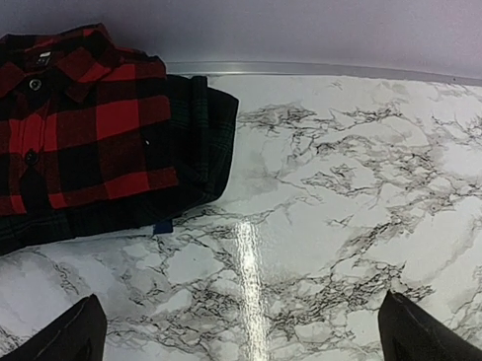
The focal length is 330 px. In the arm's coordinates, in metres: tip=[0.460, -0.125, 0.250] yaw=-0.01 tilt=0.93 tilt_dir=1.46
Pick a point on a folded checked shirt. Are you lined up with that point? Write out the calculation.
Folded checked shirt: at (46, 135)
Spot straight below the gripper: (211, 314)
Offset right in the image ≈ -0.151 m
Offset up in the image ≈ 0.134 m
Image right, in the arm's axes = (cos(yaw), sin(yaw)) = (cos(-0.01), sin(-0.01)) = (1.000, -0.010)
Image up, in the arm's axes = (-sin(yaw), cos(yaw)) = (0.010, 1.000)
Move = offset right · image right + offset up · image up = -0.151 · (1.000, -0.010) + 0.134 · (0.010, 1.000) = (-0.150, 0.136) m
Target = tip + move = (0.460, -0.125) + (-0.150, 0.136) = (0.310, 0.011) m
Length of the move = √((-0.150)² + 0.136²) = 0.202 m
Lined up (within 0.02 m)? 0.202 ≥ 0.02, so no
